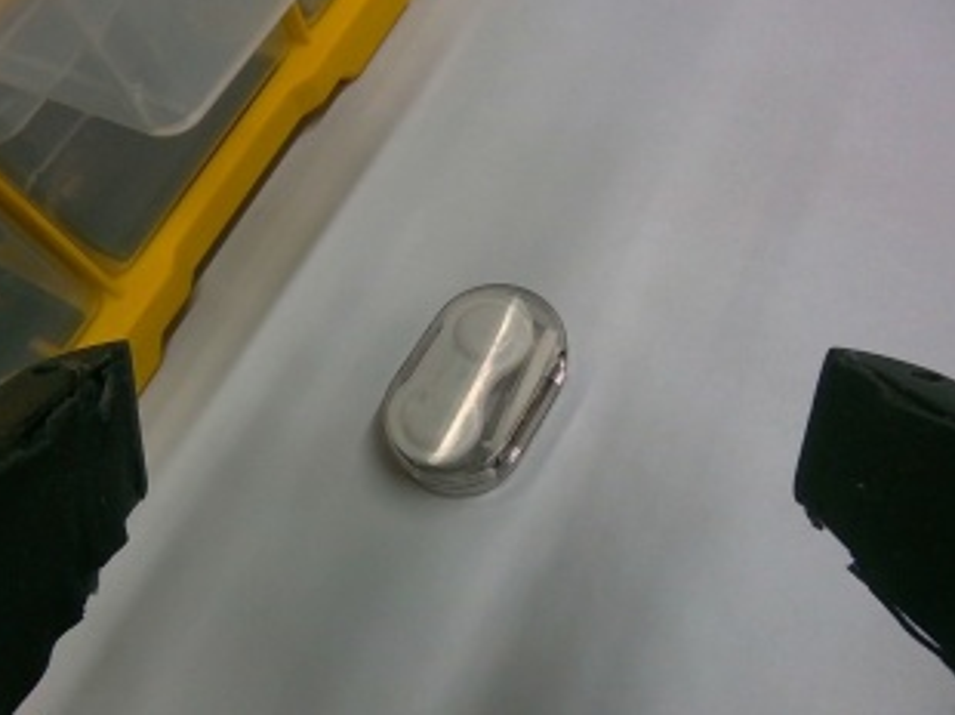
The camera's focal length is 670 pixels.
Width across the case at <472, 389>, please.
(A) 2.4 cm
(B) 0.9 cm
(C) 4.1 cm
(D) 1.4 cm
C
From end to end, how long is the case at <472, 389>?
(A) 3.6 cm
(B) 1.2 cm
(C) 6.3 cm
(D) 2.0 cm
C
